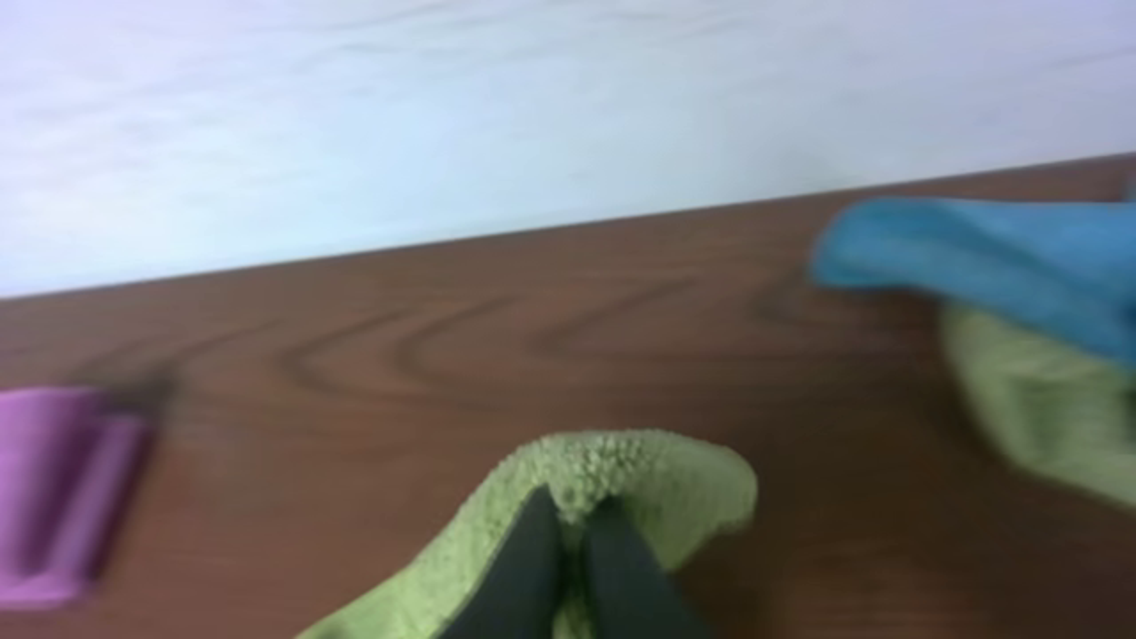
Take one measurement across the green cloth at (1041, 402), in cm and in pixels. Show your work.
True span ≈ 5.8 cm
Endpoints: (1018, 464), (1065, 343)
Span in the image = sqrt((1065 - 1018)^2 + (464 - 343)^2) = 130 px
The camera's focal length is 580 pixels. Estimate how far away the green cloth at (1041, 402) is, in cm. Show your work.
Distance = focal length * true span / span in the image = 580 * 5.8 / 130 = 25.9 cm
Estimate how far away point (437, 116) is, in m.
0.39
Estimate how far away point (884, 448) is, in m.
0.28
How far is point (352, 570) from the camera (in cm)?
31.5
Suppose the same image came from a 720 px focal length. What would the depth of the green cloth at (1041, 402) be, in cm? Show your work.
Distance = focal length * true span / span in the image = 720 * 5.8 / 130 = 32.1 cm
